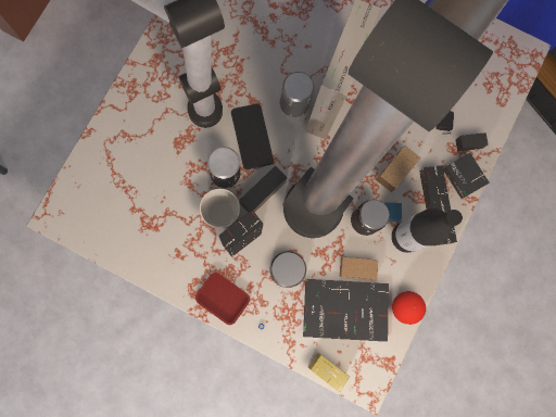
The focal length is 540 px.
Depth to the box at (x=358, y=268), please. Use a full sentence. The picture puts the box at (x=358, y=268) at a depth of 1.27 m.
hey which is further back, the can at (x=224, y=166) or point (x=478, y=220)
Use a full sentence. Between the can at (x=224, y=166) and point (x=478, y=220), the one lying at greater depth is point (x=478, y=220).
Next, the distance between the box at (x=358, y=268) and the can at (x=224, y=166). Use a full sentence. Measured point to point, the box at (x=358, y=268) and the can at (x=224, y=166) are 0.39 m apart.
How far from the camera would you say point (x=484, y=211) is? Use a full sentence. From where the picture was taken, point (x=484, y=211) is about 1.98 m away.
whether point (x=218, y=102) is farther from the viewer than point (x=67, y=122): No
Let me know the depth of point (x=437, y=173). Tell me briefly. The z-distance from the camera to point (x=437, y=173) is 1.31 m.
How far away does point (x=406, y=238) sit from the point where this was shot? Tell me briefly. The depth of point (x=406, y=238) is 1.20 m.
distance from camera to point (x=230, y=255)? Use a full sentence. From where the picture was taken, point (x=230, y=255) is about 1.27 m away.
